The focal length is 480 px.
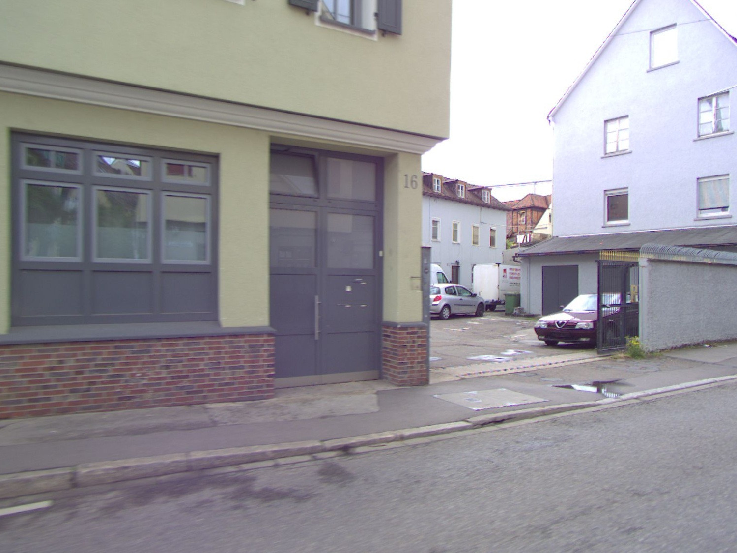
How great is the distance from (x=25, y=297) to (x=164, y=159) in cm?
215

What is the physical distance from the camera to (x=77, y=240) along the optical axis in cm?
525

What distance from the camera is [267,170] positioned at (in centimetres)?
628

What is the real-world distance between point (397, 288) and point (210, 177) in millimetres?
3040

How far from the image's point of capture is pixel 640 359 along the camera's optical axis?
1039 centimetres

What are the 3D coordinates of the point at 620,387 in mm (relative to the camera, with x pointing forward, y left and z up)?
(7832, -3934, -1676)

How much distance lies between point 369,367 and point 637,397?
3.89 meters

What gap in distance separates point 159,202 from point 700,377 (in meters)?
9.33

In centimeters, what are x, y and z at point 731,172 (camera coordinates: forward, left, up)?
(2032, -1445, 398)

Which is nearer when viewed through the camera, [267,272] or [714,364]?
[267,272]

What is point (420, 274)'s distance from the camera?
7.41 meters

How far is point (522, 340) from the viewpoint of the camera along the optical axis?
13.6 m

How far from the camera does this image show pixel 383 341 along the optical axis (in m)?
7.43

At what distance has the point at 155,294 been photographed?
5.61 meters

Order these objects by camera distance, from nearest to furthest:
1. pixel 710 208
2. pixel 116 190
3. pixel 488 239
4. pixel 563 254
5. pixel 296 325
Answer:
pixel 116 190 < pixel 296 325 < pixel 563 254 < pixel 710 208 < pixel 488 239

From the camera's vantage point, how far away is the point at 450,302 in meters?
21.3

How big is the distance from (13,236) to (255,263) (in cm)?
263

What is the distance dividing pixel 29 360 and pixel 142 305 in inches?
48.9

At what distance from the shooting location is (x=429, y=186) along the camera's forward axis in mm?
31688

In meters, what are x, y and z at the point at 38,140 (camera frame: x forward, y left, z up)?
(5.06, 3.58, 1.41)

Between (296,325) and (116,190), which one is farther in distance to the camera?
(296,325)

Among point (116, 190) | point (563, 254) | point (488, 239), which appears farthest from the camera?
point (488, 239)

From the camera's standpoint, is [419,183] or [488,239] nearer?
[419,183]
